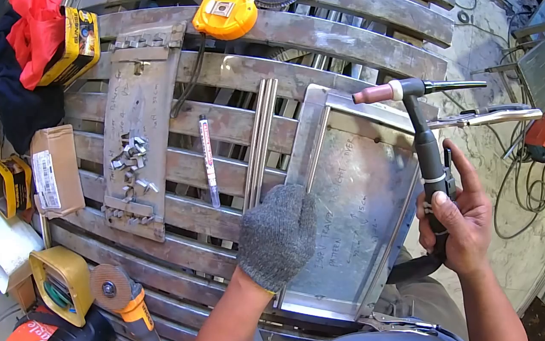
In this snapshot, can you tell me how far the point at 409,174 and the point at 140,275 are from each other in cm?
52.1

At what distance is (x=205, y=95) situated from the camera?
123.2cm

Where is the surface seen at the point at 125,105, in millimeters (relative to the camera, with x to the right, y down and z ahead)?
(-243, -112, 378)

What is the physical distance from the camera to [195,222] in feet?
1.33

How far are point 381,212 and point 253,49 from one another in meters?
0.81

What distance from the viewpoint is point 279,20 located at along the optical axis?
1.075 feet

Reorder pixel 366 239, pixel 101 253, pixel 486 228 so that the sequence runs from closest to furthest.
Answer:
1. pixel 486 228
2. pixel 366 239
3. pixel 101 253

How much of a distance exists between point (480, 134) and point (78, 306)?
178.1cm

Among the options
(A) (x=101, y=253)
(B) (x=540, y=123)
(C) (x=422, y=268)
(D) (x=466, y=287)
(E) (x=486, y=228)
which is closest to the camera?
(E) (x=486, y=228)

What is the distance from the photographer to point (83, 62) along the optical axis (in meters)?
0.34

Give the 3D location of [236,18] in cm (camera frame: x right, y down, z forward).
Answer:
(-4.9, -19.7, 29.8)

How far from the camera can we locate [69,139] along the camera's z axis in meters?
0.38

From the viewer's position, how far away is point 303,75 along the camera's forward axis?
340 mm

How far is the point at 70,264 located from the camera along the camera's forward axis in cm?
41.6

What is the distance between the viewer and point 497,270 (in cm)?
121.8

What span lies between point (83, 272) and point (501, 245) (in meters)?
2.08

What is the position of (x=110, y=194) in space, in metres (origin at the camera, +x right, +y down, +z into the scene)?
(-0.298, 0.035, 0.417)

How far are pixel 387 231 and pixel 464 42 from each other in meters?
1.30

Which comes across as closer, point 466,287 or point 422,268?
point 466,287

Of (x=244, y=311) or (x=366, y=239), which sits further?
(x=366, y=239)

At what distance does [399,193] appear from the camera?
0.36 meters

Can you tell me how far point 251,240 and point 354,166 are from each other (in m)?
0.17
